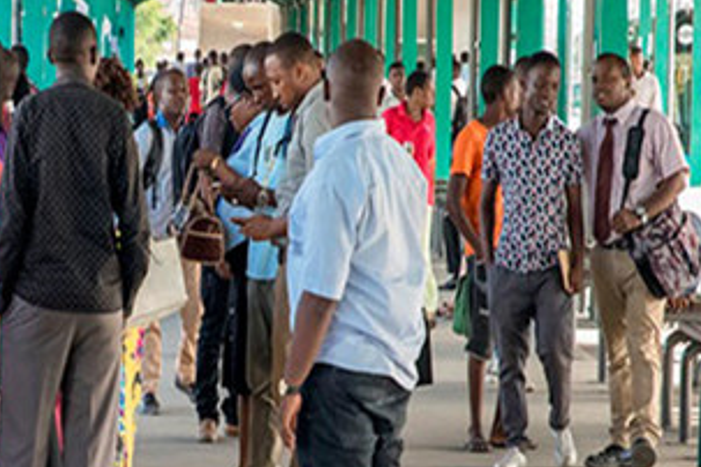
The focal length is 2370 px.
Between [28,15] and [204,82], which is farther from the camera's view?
[204,82]

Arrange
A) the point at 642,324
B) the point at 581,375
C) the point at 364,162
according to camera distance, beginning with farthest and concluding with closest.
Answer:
the point at 581,375 > the point at 642,324 > the point at 364,162

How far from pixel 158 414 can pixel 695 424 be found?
3.12 metres

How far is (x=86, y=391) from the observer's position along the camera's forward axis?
25.9ft

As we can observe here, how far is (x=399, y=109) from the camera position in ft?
53.5

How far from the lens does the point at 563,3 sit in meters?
34.3

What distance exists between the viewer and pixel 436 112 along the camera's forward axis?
2947cm

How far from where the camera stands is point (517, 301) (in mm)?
11754

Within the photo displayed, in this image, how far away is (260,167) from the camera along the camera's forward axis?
984 cm

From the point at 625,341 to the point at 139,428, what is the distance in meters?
2.83

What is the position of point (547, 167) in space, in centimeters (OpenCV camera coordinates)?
(95, -32, 1158)

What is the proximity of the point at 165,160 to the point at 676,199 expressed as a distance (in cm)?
303

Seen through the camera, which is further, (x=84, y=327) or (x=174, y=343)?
(x=174, y=343)

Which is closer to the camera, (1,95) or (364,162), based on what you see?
(364,162)

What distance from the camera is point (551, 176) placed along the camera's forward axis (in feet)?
38.0

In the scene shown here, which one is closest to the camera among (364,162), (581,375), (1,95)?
(364,162)

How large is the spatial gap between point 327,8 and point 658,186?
115 ft

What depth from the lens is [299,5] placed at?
173ft

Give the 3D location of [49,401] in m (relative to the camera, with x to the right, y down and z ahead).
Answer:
(-1.00, 0.56, 7.85)

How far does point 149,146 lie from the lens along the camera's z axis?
13.1 metres

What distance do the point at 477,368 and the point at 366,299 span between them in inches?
223

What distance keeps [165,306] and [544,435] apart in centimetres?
479

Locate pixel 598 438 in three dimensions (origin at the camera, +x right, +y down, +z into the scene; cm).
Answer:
(135, 112, 1312)
